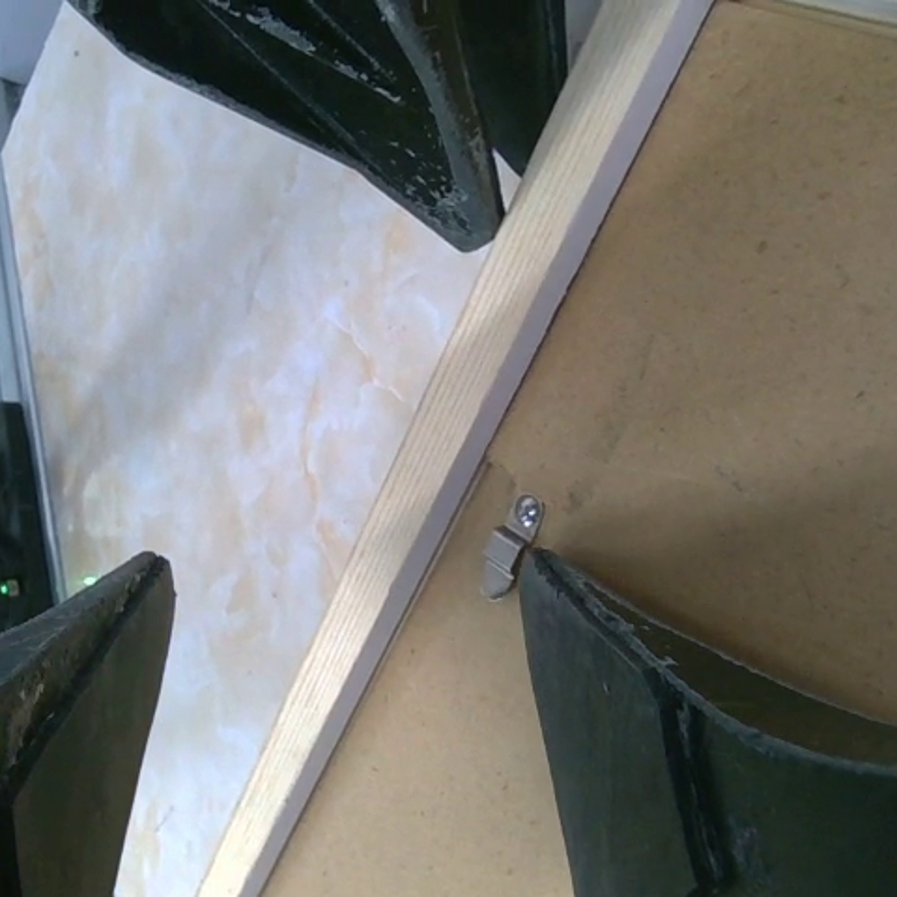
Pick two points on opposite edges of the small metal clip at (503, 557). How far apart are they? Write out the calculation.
Actual size ≈ 2.2 cm
Edges: (486, 597), (531, 496)
Apparent size = √((531 - 486)² + (597 - 496)²) = 111 px
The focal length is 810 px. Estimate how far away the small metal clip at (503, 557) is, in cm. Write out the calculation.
Depth = focal length × actual size / apparent size = 810 × 2.2 / 111 = 16.1 cm
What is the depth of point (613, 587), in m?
0.14
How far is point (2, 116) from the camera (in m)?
0.47
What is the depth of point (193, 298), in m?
0.28
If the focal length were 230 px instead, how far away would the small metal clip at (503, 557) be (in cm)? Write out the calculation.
Depth = focal length × actual size / apparent size = 230 × 2.2 / 111 = 4.6 cm
